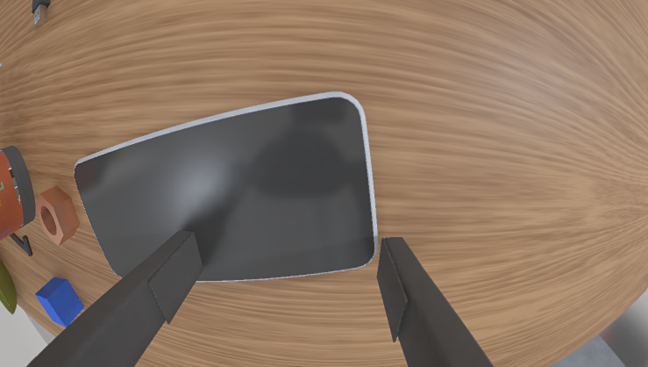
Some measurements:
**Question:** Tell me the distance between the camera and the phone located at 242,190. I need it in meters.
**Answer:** 0.095 m.

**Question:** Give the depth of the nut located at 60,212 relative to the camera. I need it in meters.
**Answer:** 0.093 m.

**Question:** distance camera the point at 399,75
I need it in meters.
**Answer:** 0.090 m.

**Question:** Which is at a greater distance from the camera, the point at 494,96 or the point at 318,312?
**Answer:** The point at 318,312.

